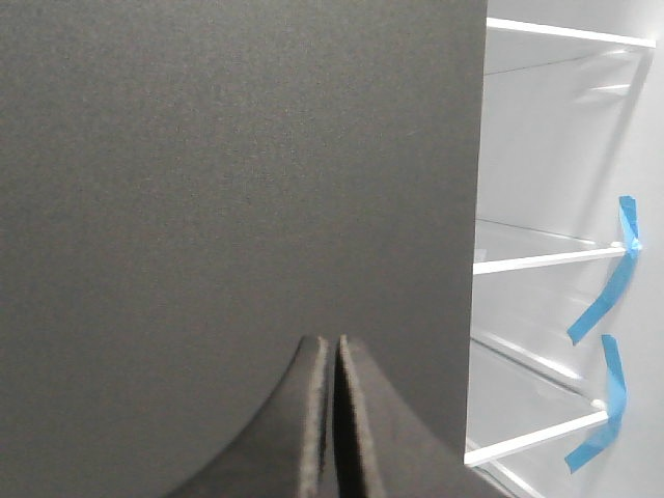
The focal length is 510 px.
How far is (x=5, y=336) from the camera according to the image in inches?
11.20

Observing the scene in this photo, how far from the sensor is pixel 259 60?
1.047 ft

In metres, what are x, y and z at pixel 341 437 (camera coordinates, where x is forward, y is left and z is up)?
(0.094, -0.002, -0.038)

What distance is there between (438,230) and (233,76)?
0.19 metres

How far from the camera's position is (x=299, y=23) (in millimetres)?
327

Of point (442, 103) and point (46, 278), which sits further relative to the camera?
point (442, 103)

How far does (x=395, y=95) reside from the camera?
36.1 cm

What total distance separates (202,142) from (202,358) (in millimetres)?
138

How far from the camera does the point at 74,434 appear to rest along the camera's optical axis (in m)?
0.31

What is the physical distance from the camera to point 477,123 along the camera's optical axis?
394 millimetres

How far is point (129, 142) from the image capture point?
0.29 meters

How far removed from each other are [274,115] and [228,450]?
10.95 inches

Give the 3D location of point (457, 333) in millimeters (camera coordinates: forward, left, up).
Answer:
(424, -103, -87)

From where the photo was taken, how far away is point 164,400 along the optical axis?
32.8 cm

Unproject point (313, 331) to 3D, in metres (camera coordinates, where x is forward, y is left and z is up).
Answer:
(0.339, 0.012, -0.068)

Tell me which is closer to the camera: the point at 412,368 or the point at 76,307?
the point at 76,307

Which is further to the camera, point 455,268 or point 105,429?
point 455,268

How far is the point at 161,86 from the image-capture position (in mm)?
296

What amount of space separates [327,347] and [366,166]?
0.875ft

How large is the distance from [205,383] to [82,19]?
228mm

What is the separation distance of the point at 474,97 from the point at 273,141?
16.4 cm
